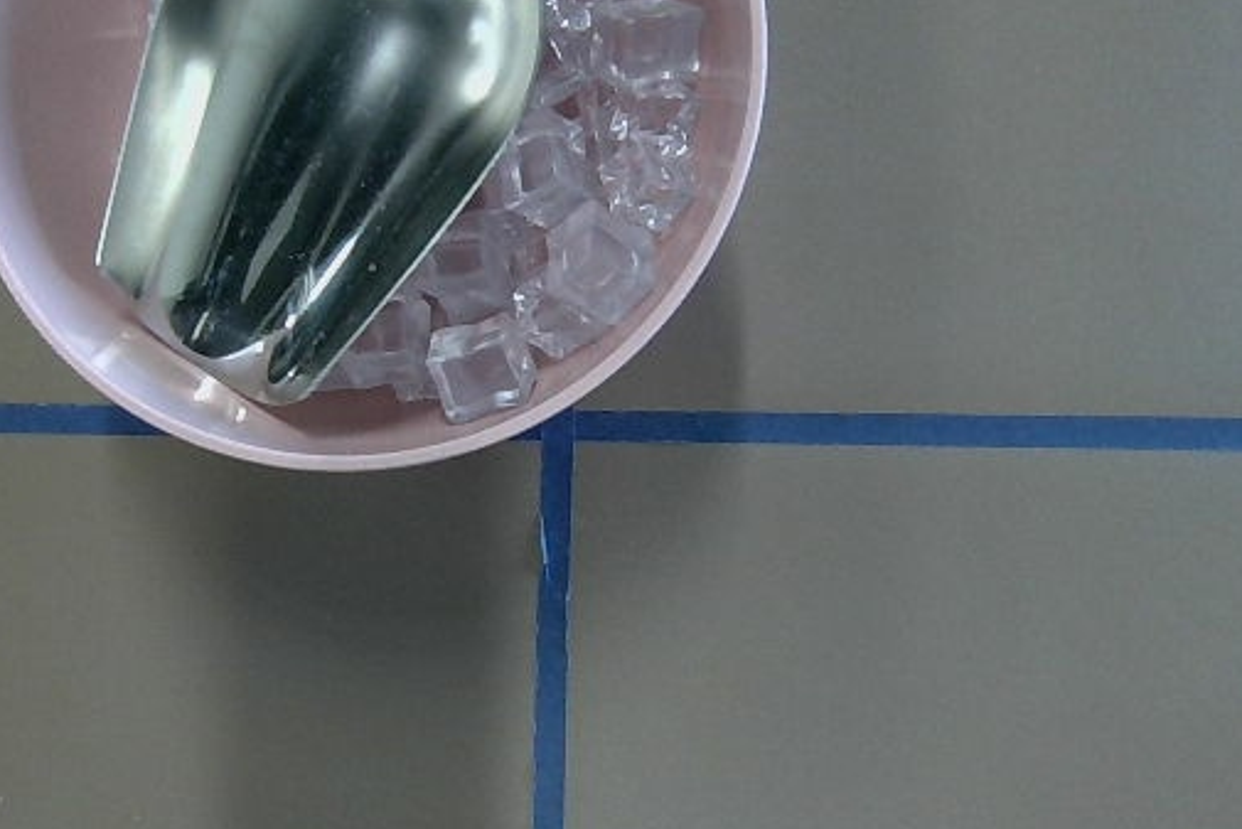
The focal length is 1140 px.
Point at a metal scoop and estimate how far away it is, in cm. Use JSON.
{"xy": [328, 104], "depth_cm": 28.7}
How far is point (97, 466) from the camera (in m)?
0.37
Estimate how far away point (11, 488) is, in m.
0.38
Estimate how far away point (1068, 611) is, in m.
0.34
